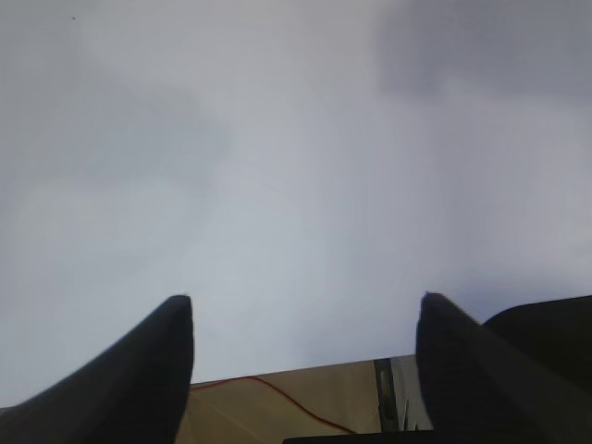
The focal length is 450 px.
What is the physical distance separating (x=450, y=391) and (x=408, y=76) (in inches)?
9.13

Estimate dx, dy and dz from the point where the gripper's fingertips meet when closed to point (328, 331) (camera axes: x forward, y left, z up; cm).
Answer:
(19.9, -2.1, -5.6)

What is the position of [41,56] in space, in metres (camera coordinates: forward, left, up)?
(0.312, 0.173, 0.102)

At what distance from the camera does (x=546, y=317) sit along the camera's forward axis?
0.987ft

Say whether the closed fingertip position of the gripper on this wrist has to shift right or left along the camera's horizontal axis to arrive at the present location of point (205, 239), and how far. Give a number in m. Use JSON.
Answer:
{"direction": "left", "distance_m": 0.066}

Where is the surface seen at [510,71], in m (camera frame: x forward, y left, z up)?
(0.283, -0.132, 0.083)

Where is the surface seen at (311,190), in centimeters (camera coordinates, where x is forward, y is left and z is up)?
(30.7, -1.0, 1.1)

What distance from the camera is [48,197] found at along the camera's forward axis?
324 mm

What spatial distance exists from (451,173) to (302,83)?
0.371 feet

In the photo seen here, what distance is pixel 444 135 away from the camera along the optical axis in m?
0.29

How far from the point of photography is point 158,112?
0.31 meters

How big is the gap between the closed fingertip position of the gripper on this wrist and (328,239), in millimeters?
191

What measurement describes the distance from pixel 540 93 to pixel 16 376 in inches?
16.35

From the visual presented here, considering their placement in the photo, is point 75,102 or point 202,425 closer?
point 75,102

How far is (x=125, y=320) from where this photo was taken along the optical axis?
0.33 meters

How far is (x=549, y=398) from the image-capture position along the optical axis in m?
0.07

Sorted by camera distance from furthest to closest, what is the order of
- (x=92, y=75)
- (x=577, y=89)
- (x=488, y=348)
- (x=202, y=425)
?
(x=202, y=425) → (x=92, y=75) → (x=577, y=89) → (x=488, y=348)

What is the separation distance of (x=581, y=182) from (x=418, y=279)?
117 mm

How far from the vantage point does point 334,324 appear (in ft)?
1.05

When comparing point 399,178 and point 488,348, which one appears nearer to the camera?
point 488,348

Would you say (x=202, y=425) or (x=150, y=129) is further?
(x=202, y=425)

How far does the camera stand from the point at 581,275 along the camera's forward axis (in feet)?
0.97

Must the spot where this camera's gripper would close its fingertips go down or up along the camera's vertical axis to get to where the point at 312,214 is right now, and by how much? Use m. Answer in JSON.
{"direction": "up", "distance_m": 0.027}

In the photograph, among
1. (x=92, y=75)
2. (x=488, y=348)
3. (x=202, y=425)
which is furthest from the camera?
(x=202, y=425)

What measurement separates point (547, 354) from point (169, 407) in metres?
0.28

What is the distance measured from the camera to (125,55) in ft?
1.00

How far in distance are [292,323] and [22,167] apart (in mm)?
220
